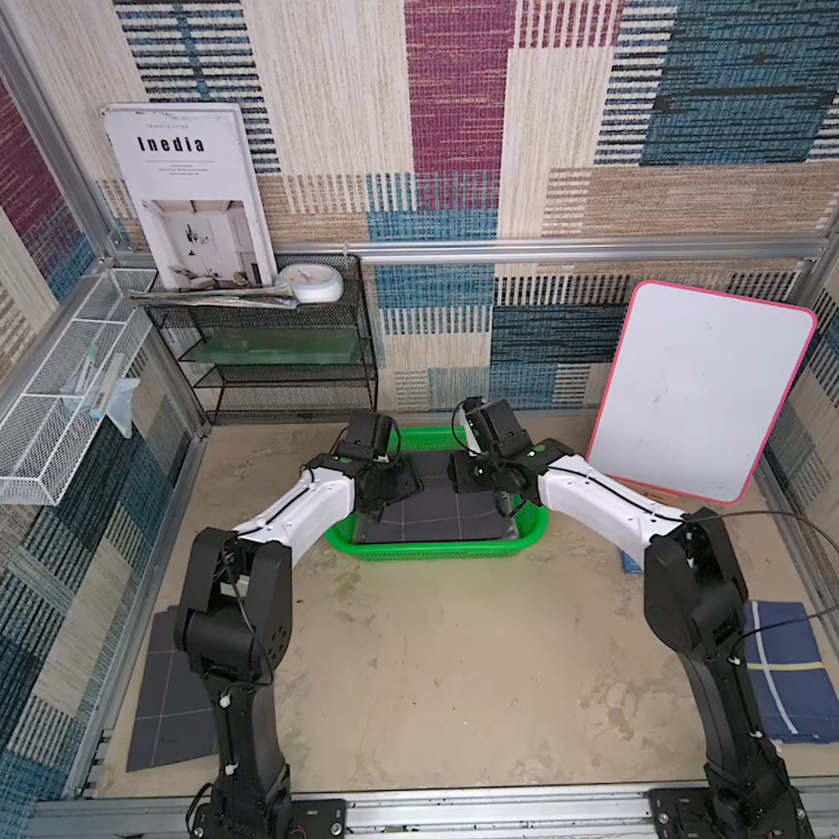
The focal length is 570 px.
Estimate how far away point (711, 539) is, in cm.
57.5
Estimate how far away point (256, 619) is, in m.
0.520
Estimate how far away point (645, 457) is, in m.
1.036
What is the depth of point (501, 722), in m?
0.839
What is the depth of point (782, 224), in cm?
94.9
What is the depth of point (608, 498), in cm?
63.9
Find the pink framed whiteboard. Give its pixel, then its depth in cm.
(701, 376), 94.0 cm
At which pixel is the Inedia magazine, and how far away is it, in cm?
(209, 231), 84.6 cm
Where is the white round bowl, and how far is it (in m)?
(310, 283), 0.911 m
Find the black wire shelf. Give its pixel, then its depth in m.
(311, 363), 0.948 m
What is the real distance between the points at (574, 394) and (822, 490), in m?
0.497
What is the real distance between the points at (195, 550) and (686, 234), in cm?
89.8
